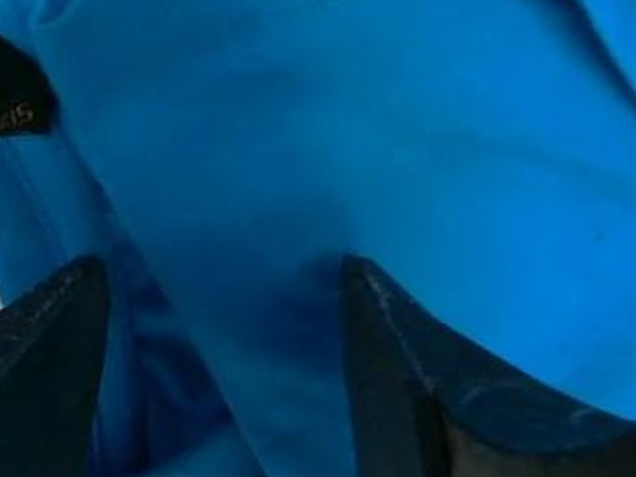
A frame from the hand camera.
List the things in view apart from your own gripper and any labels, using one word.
Fabric
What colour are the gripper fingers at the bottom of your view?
Black or very dark
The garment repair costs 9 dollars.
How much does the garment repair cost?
The garment repair costs 9 dollars.
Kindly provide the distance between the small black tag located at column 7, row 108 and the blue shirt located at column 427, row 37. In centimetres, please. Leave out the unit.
7.2
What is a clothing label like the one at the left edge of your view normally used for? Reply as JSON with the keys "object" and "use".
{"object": "clothing label", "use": "showing information such as the brand or size"}
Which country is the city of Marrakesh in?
Morocco
